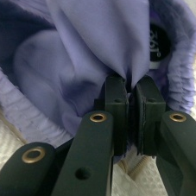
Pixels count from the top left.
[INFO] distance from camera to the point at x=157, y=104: 61 mm
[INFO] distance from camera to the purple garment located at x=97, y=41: 78 mm
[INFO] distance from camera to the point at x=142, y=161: 111 mm
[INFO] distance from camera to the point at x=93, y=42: 79 mm
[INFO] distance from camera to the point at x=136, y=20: 72 mm
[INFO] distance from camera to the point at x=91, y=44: 80 mm
